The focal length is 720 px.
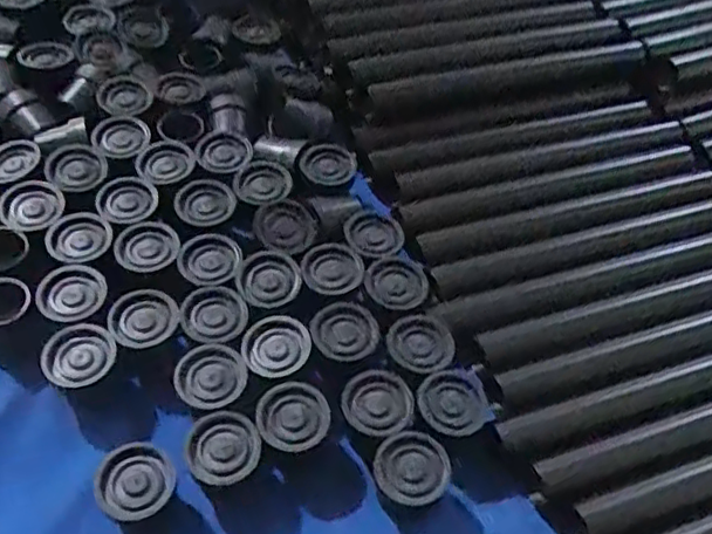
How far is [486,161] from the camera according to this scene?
0.49 m

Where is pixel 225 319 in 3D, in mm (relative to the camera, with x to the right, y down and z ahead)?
(-68, 27, 375)

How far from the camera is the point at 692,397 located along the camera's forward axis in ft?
1.29

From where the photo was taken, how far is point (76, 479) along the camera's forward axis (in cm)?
34.7

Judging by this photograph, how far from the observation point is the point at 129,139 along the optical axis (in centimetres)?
43.0

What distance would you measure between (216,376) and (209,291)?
0.165ft

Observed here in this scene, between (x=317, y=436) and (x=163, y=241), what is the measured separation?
140 mm

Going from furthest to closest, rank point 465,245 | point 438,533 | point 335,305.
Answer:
point 465,245 → point 335,305 → point 438,533

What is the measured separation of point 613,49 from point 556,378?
11.60 inches

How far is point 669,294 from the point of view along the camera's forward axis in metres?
0.43

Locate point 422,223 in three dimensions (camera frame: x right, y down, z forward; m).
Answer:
(0.040, -0.027, 0.435)

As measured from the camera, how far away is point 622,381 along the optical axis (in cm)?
39.3

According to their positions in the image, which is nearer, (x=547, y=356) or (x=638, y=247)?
(x=547, y=356)

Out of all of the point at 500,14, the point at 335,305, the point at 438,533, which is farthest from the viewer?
the point at 500,14

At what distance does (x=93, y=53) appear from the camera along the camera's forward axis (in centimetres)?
45.5

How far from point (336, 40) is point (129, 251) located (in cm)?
22.6

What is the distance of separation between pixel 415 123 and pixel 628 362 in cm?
20.9

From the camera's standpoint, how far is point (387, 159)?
48.2 centimetres

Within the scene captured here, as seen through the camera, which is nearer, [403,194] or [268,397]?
[268,397]

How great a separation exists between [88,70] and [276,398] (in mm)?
242

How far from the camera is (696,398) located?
39.4 cm

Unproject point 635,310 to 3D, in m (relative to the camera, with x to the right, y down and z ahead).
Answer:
(0.165, 0.026, 0.424)

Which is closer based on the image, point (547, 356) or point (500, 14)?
point (547, 356)
